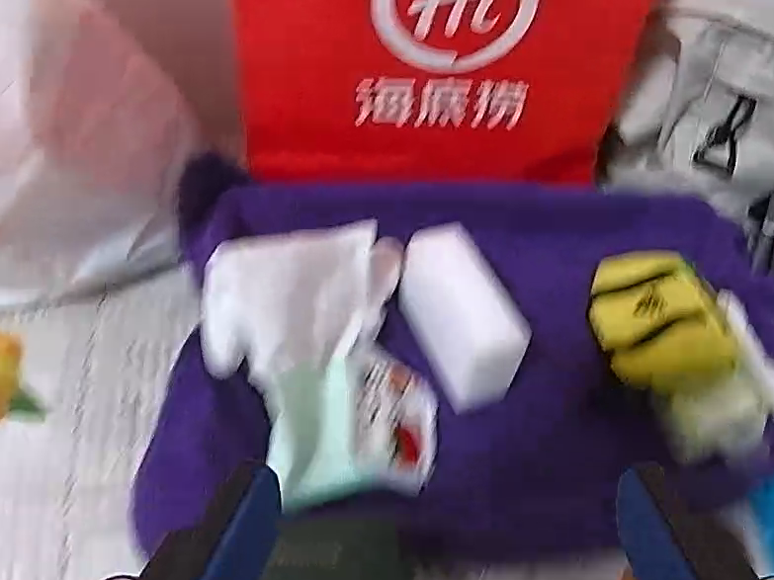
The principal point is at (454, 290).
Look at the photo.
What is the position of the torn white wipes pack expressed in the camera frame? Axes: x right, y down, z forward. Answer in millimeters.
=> (-60, 20, 260)
